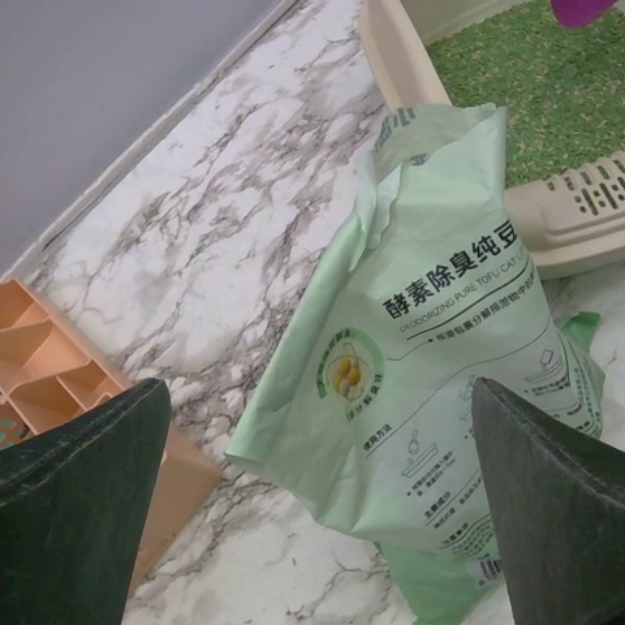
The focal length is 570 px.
[request] The litter box at (595, 214) doesn't move. Which way, right or left, does the bag at (423, 315) need to travel in the image to reach it?
[reply] Right
[request] The bag at (423, 315) remains still. In the picture, must the litter box at (595, 214) travel down or up to get to it?
[reply] Down
[request] Moving the gripper 4 inches ahead, are its fingertips carried past the litter box at (595, 214)? Answer yes or no.
[reply] No
